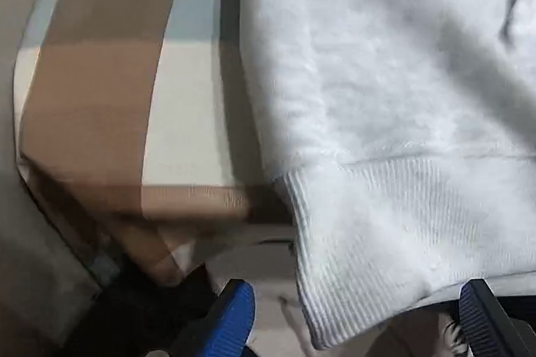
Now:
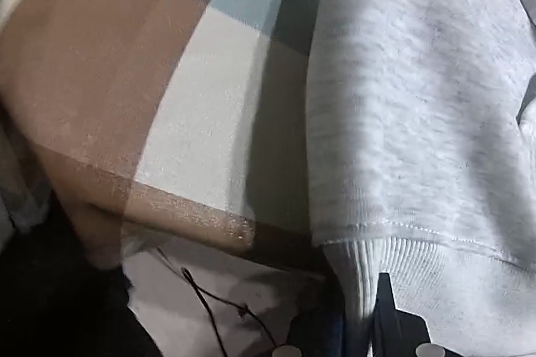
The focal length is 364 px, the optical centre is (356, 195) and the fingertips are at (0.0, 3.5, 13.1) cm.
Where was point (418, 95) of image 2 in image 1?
[366, 32]
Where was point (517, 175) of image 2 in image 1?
[498, 65]
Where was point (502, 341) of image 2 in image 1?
out of view
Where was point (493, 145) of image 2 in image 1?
[461, 46]
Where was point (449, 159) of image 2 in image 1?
[425, 77]
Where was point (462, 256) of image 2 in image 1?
[472, 163]
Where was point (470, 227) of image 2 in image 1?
[474, 132]
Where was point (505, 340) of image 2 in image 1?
out of view
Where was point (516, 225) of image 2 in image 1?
[525, 116]
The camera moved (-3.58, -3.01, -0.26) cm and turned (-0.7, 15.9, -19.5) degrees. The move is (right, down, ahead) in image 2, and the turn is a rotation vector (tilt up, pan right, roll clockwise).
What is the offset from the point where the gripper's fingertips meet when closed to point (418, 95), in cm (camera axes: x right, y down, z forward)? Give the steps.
Match in image 1: (366, 32)
Lens distortion: significant, but it mostly cancels in the depth
Corrected for the turn = (366, 32) rotated by (0.7, -15.9, 19.5) degrees = (321, 21)
Shift in x = 321 - 418 = -97 px
Pixels from centre = 321 - 356 = -35 px
Depth = (focal length · move right - pixels from centre · move ahead) / shift = (364 · (-3.58) - (-35) · (-0.26)) / (-97) = (-1303.12 - 9.1) / (-97) = -1312.22 / (-97) = 13.5 cm
Right of the camera = (x - centre x) · depth / focal length = (418 - 356) · 13.5 / 364 = 2.3 cm
Down from the camera = (y - centre y) · depth / focal length = (95 - 195) · 13.5 / 364 = -3.7 cm
From the fingertips = (right, down, depth) - fingertips = (2.3, -3.7, 13.5) - (0.0, 3.5, 13.1) = (2.3, -7.2, 0.4) cm
Is that point where the fingertips would close? no
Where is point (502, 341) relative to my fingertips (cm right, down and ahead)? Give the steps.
Match in image 1: out of view, so can't triangulate
Estimated depth ≈ 15.4 cm
Right of the camera ≈ 7.0 cm
Down from the camera ≈ 7.0 cm
From the fingertips = (right, down, depth) - fingertips = (7.0, 7.0, 15.4) - (0.0, 3.5, 13.1) = (7.0, 3.5, 2.3) cm
Is that point where the fingertips would close? no
